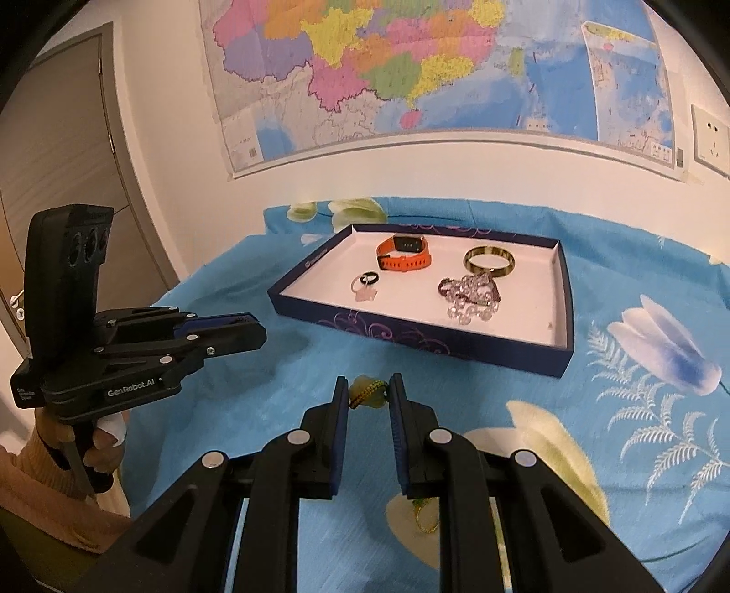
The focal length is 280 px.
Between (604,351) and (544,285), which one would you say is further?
(544,285)

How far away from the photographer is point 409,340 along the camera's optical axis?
228 millimetres

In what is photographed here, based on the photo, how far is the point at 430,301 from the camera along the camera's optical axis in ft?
0.894

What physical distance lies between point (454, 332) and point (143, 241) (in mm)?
1381

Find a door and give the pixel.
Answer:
(59, 137)

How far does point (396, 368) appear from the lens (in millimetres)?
218

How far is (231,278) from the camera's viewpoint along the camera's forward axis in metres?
0.416

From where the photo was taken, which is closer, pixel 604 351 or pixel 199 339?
pixel 199 339

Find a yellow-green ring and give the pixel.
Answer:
(365,391)

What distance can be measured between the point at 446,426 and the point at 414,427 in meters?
0.099

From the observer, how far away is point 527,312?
0.759ft

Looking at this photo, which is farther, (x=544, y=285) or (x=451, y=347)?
(x=544, y=285)

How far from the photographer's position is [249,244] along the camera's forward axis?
0.526 meters

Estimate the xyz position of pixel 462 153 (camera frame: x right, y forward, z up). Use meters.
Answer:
(0.139, 0.341, 0.235)

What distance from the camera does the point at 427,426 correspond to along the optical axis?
87 millimetres

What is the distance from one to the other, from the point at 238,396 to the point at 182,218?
1.043 m

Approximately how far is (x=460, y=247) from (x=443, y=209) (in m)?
0.094

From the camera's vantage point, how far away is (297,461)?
7.1 cm

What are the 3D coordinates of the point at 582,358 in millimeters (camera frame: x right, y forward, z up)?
(177, 177, -35)
